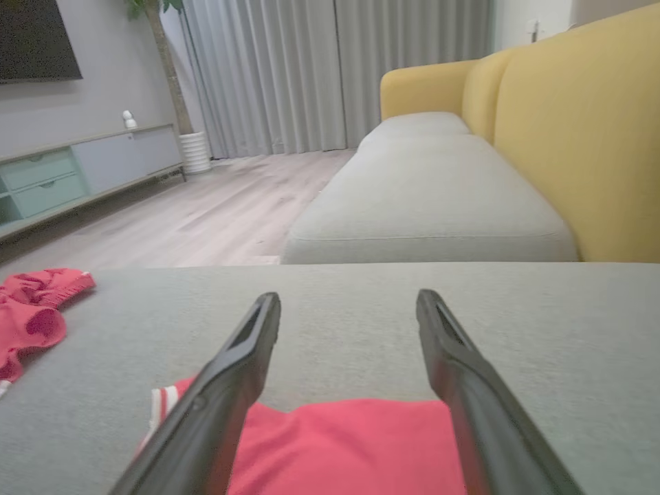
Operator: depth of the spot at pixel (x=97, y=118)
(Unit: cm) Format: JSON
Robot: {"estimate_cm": 278.2}
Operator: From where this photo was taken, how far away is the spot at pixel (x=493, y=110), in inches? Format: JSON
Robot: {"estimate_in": 58.6}
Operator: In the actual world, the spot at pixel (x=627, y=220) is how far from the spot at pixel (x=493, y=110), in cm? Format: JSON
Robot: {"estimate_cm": 117.3}
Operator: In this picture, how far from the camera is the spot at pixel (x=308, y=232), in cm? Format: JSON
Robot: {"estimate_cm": 69.4}
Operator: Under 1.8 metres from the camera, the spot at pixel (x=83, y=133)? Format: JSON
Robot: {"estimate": false}
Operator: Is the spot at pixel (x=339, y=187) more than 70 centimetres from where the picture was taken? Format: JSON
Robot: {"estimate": true}
